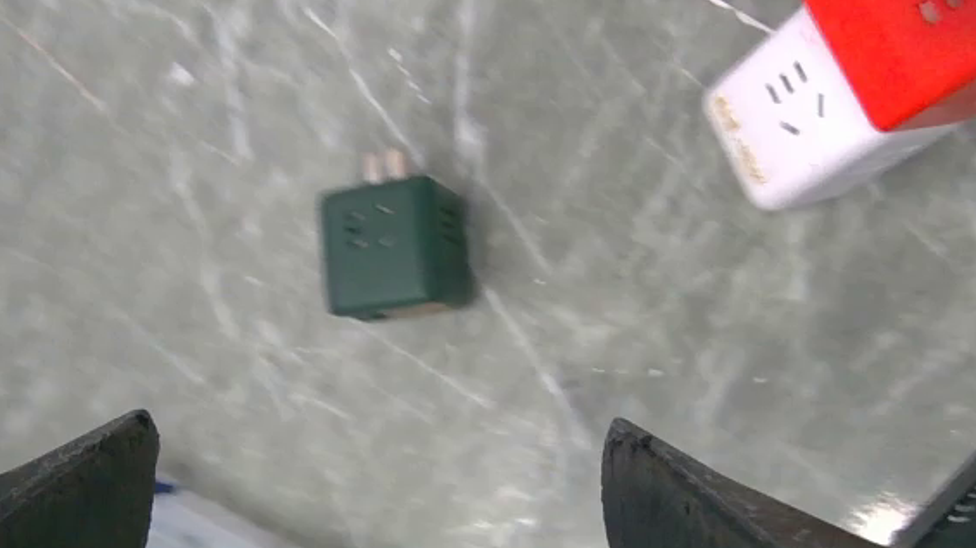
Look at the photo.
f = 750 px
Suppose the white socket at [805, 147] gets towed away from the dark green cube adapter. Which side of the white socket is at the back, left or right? Left
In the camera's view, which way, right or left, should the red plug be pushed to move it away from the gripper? Right
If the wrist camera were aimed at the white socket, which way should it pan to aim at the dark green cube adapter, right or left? Left
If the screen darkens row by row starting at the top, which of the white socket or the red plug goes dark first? The red plug
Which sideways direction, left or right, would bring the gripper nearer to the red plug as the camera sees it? Right
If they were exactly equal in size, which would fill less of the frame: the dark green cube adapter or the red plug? The dark green cube adapter
